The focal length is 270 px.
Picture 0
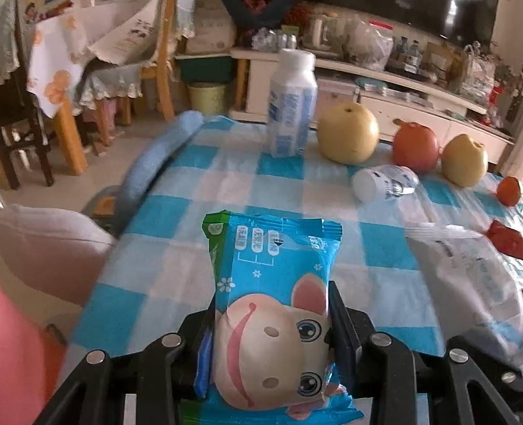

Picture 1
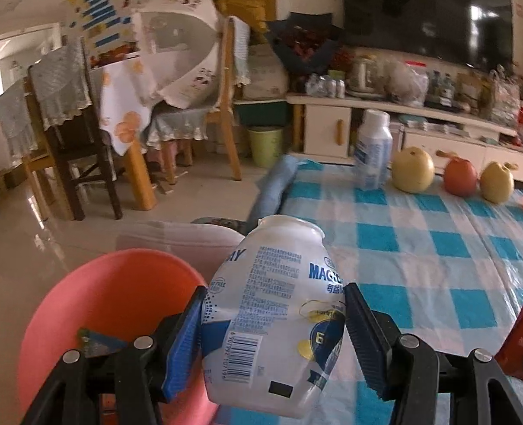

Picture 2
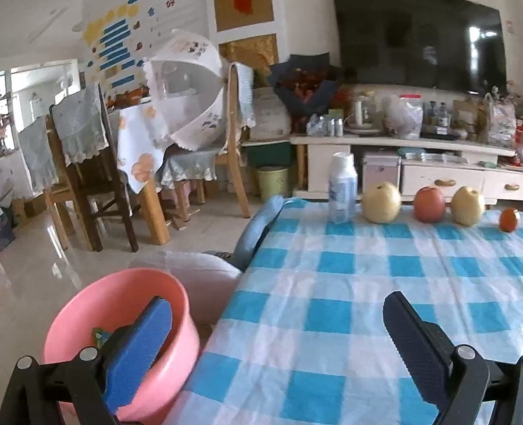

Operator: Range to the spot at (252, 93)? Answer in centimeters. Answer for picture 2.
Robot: ~147.3 cm
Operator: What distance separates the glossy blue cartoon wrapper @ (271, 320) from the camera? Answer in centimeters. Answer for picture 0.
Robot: ~9.1 cm
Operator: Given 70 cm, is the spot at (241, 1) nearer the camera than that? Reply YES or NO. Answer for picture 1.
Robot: NO
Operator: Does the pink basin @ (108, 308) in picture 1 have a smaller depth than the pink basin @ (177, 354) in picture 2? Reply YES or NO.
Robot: NO
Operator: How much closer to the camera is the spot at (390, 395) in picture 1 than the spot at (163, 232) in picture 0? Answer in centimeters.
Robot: 16.9 cm
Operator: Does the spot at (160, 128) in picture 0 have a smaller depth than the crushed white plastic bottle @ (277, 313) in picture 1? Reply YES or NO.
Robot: NO
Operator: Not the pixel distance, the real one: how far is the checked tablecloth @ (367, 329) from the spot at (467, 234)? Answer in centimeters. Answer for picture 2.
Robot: ~32.3 cm
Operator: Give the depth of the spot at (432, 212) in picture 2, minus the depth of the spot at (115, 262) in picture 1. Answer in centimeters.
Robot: 19.2 cm
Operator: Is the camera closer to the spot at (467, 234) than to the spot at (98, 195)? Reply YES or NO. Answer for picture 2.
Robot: YES
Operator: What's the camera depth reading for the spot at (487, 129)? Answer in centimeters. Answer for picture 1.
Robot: ~110.2 cm
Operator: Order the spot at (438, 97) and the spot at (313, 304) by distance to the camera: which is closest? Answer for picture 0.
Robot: the spot at (313, 304)
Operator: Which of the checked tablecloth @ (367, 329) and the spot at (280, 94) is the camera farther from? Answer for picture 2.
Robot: the spot at (280, 94)
